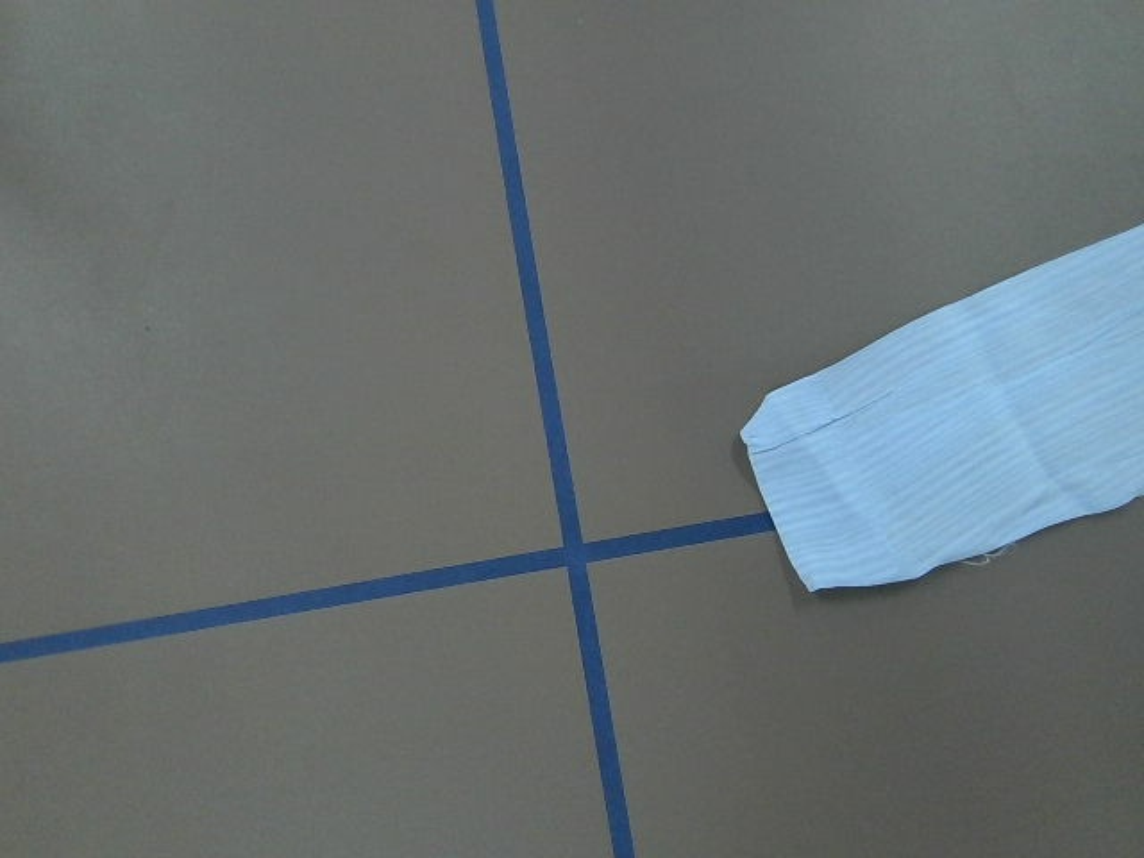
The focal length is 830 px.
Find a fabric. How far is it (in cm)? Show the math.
Pixel: (984, 428)
Opposite edges: (933, 311), (1022, 535)
Size in the image = √((1022 - 933)² + (535 - 311)²) = 241 px
Real size ≈ 12.2 cm
Depth = focal length · real size / size in the image = 830 · 12.2 / 241 = 42.0 cm
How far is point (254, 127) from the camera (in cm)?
47.1
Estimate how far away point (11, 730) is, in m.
0.42
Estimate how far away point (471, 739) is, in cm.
41.2
